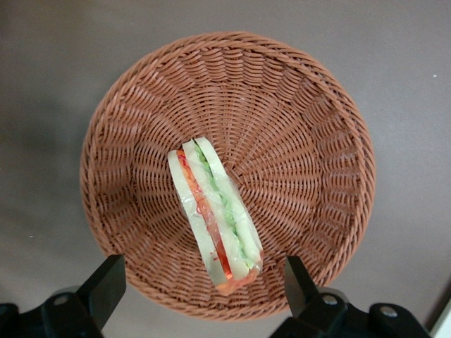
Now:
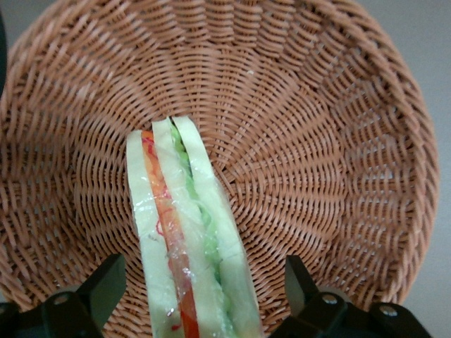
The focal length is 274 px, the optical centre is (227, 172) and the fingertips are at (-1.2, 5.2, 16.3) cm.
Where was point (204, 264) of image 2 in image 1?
[226, 226]
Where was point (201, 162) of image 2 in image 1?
[217, 167]
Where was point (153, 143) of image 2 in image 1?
[185, 158]
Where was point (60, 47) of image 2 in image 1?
[120, 107]
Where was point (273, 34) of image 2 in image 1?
[253, 73]
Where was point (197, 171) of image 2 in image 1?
[216, 173]
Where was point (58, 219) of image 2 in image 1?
[130, 214]
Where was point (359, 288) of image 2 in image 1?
[334, 234]
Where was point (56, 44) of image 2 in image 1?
[118, 106]
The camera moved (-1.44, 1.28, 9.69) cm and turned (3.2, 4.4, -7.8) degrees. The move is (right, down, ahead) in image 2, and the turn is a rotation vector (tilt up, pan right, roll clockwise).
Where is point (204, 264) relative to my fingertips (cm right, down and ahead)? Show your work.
Same point in image 1: (226, 226)
Lens distortion: small
Without the rotation = (226, 226) rotated by (-3.2, -4.4, 7.8) degrees = (196, 240)
Parallax in y = 240 - 264 = -24 px
Pixels from centre = 240 - 172 = 68 px
Depth = (focal length * move down - pixels from centre * move ahead) / parallax = (274 * 1.28 - 68 * 9.69) / (-24) = (350.72 - 658.92) / (-24) = -308.2 / (-24) = 12.8 cm
Right of the camera = (x - centre x) * depth / focal length = (204 - 227) * 12.8 / 274 = -1.1 cm
Down from the camera = (y - centre y) * depth / focal length = (264 - 172) * 12.8 / 274 = 4.3 cm
From the fingertips = (right, down, depth) - fingertips = (-1.1, 4.3, 12.8) - (-1.2, 5.2, 16.3) = (0.1, -0.9, -3.5) cm
Between the fingers? maybe
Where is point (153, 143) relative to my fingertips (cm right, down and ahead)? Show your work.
Same point in image 1: (185, 158)
Lens distortion: small
Without the rotation = (185, 158) rotated by (-3.2, -4.4, 7.8) degrees = (165, 166)
Parallax in y = 166 - 143 = 23 px
Pixels from centre = 166 - 172 = -6 px
Depth = (focal length * move down - pixels from centre * move ahead) / parallax = (274 * 1.28 - (-6) * 9.69) / 23 = (350.72 - (-58.14)) / 23 = 408.86 / 23 = 17.8 cm
Right of the camera = (x - centre x) * depth / focal length = (153 - 227) * 17.8 / 274 = -4.8 cm
Down from the camera = (y - centre y) * depth / focal length = (143 - 172) * 17.8 / 274 = -1.9 cm
From the fingertips = (right, down, depth) - fingertips = (-4.8, -1.9, 17.8) - (-1.2, 5.2, 16.3) = (-3.6, -7.1, 1.5) cm
Between the fingers? no
